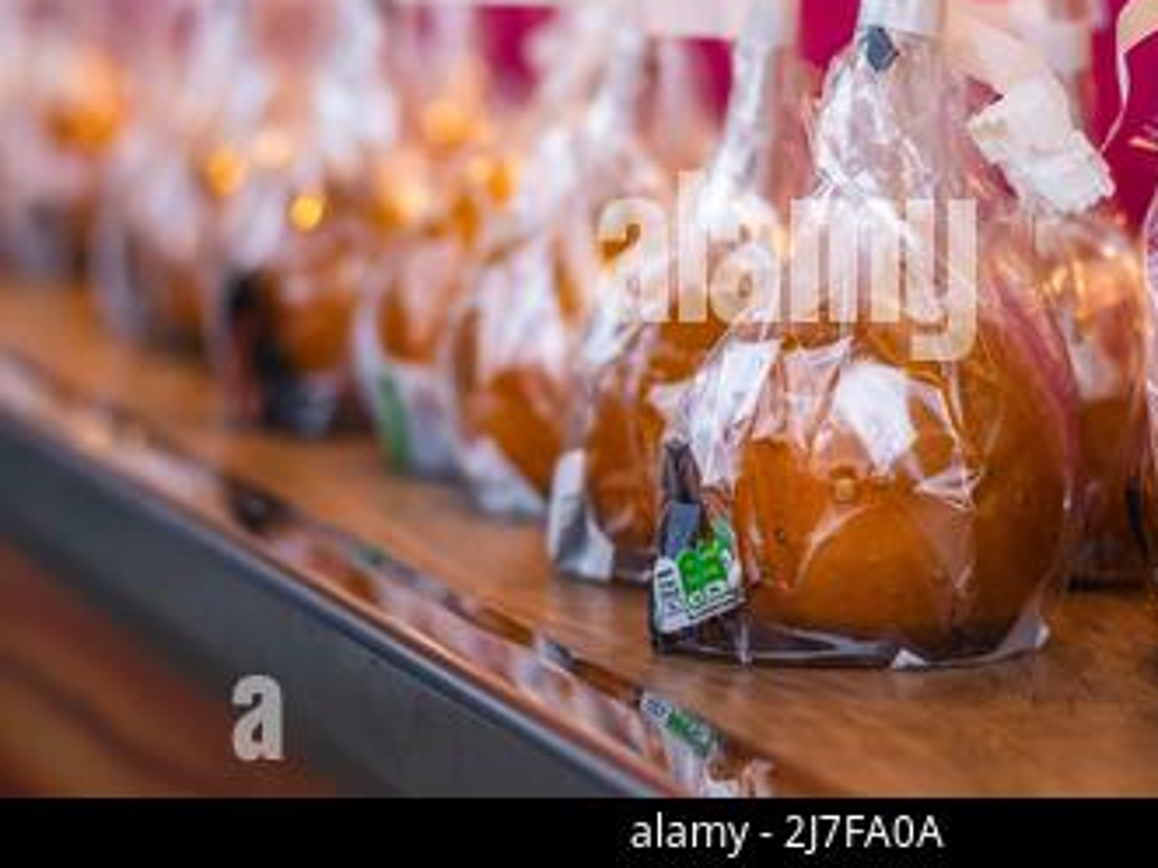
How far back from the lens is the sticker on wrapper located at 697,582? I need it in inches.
33.9 in

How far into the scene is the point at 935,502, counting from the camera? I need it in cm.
83.8 cm

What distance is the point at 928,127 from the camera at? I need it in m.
0.865 m

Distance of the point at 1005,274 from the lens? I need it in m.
0.874 m

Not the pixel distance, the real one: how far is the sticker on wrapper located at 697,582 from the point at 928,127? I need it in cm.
11.5 cm

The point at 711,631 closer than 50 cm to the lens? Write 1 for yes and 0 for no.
0

